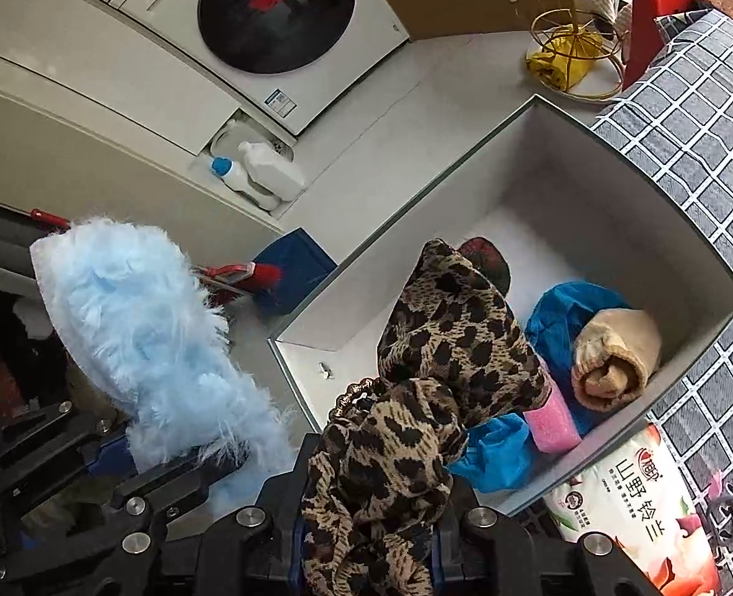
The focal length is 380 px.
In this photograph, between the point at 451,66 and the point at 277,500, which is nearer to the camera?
the point at 277,500

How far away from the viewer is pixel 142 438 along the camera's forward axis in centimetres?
10.5

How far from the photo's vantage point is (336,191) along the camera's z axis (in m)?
1.204

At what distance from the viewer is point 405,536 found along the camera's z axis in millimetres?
72

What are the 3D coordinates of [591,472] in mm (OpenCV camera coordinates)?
(146, 107, 196)

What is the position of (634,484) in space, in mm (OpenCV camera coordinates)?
(172, 112, 176)

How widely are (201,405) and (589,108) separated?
1166 mm

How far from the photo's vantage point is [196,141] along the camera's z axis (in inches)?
44.53

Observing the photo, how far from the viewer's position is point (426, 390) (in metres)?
0.094

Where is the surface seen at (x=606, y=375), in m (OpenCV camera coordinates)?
(0.155, 0.046, 0.208)

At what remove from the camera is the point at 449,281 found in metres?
0.111

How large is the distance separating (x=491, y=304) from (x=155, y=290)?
0.323ft

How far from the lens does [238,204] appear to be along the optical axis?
1.099 m

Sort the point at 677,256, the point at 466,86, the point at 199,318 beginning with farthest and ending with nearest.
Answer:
the point at 466,86, the point at 677,256, the point at 199,318

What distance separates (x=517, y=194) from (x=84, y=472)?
0.368 m

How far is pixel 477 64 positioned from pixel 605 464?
1268mm

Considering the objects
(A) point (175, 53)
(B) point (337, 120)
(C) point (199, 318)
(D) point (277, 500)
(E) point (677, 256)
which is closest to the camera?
(D) point (277, 500)

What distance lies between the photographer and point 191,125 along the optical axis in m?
1.075

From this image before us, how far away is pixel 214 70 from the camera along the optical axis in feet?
3.163

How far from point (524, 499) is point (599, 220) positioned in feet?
0.778

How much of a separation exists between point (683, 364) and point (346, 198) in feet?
3.580

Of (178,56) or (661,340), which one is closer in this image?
(661,340)

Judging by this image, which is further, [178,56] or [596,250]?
[178,56]
